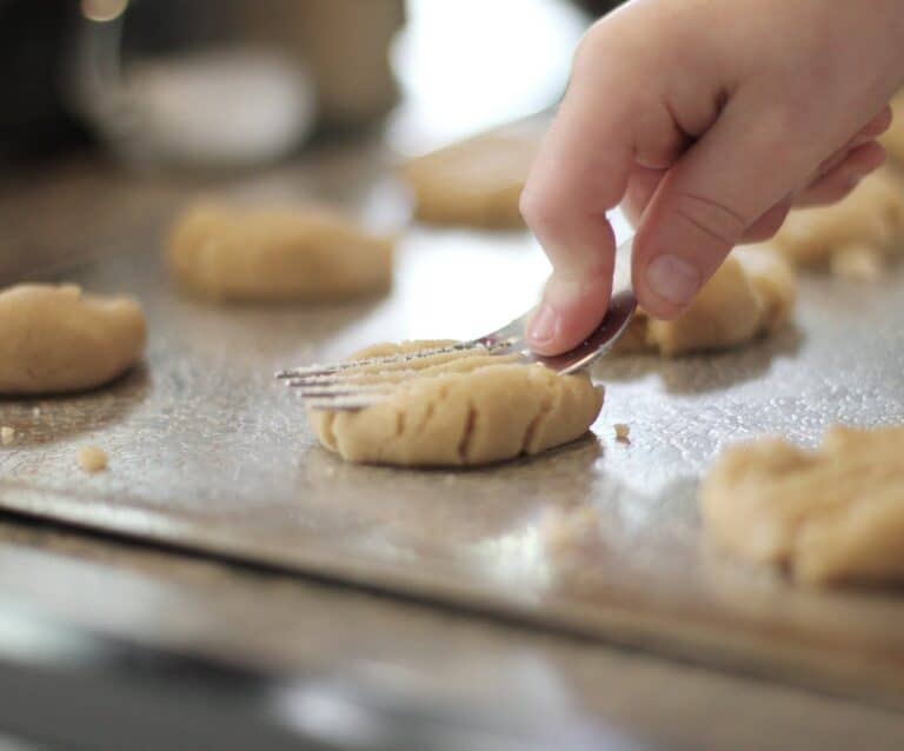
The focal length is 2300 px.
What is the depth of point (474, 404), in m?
0.380
